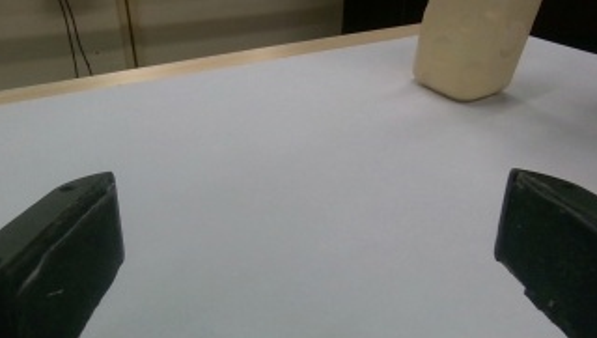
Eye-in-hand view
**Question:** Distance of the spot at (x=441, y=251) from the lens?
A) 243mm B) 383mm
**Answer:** A

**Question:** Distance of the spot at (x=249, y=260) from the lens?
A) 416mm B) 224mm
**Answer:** B

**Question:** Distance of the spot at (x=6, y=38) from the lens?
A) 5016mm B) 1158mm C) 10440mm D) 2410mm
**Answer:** B

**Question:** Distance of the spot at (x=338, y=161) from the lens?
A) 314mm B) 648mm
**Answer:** A

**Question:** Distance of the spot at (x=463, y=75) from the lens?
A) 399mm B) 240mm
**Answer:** A

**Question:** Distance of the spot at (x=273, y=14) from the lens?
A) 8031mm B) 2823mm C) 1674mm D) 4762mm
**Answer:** C

